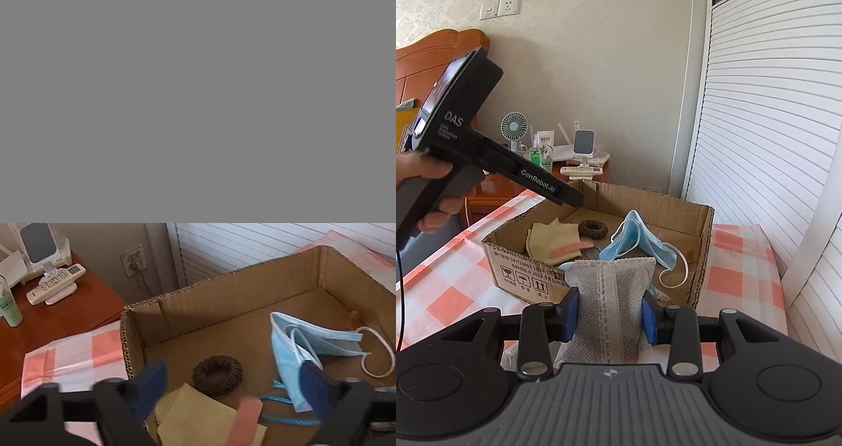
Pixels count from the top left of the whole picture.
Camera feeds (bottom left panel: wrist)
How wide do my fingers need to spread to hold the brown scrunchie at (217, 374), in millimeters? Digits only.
47

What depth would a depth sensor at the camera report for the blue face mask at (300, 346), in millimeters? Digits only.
257

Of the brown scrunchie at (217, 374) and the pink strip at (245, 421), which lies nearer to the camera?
pink strip

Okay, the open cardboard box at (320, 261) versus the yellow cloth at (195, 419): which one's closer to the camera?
yellow cloth

